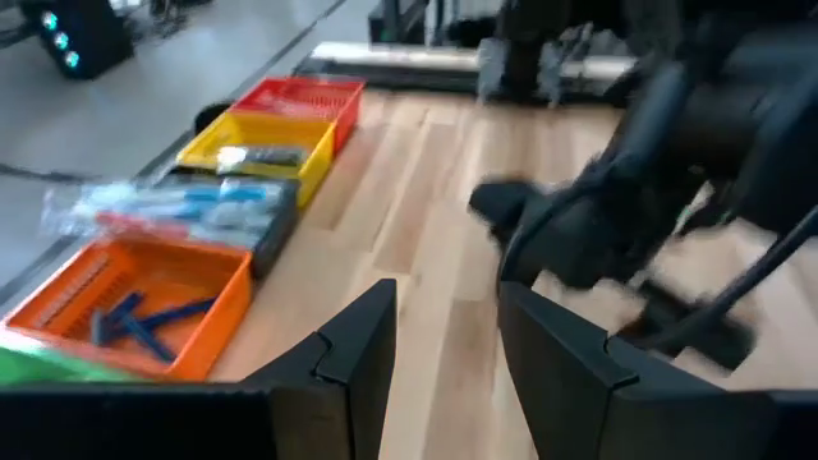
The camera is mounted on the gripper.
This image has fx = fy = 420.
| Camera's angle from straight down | 46 deg |
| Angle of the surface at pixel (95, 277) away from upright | 13 deg |
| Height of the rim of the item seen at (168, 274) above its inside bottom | 57mm |
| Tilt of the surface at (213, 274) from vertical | 8 deg |
